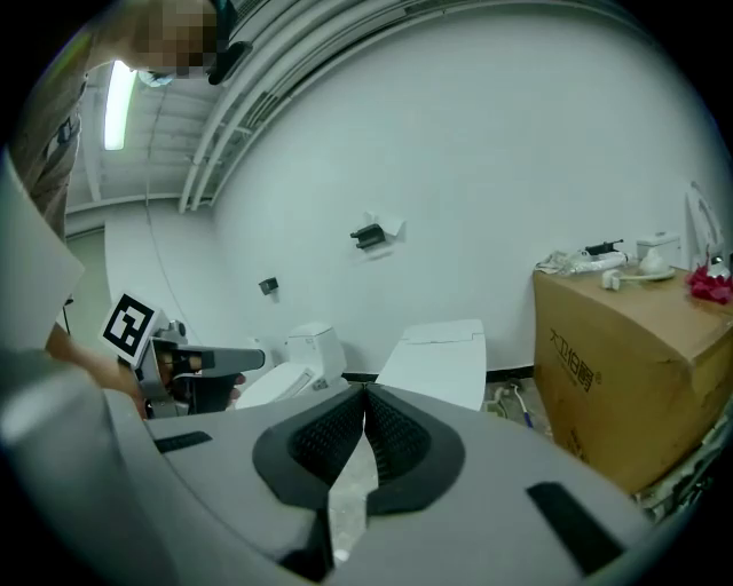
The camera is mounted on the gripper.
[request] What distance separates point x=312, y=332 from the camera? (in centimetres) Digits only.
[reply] 102.6
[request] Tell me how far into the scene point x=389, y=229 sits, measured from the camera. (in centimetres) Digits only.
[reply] 92.8
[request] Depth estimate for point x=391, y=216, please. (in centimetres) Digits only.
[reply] 93.4
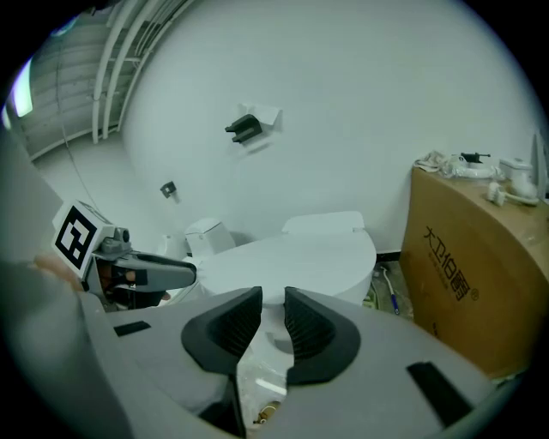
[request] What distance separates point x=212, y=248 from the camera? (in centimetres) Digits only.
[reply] 81.0
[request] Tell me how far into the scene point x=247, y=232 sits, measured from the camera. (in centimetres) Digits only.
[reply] 110.4
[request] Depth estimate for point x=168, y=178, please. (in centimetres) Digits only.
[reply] 117.1
